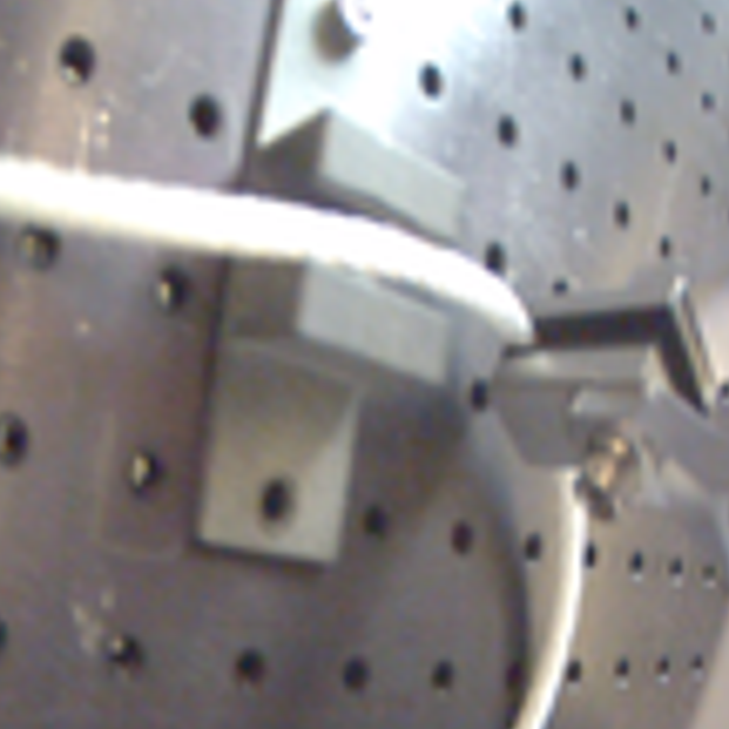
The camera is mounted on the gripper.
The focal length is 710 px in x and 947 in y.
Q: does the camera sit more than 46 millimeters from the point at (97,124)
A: yes
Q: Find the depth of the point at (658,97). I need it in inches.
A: around 8.0 inches
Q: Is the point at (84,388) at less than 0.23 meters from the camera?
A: yes
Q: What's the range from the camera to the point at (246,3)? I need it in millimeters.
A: around 126 millimeters
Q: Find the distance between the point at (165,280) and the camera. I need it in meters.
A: around 0.123 meters
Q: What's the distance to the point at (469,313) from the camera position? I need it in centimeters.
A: around 15.8 centimeters
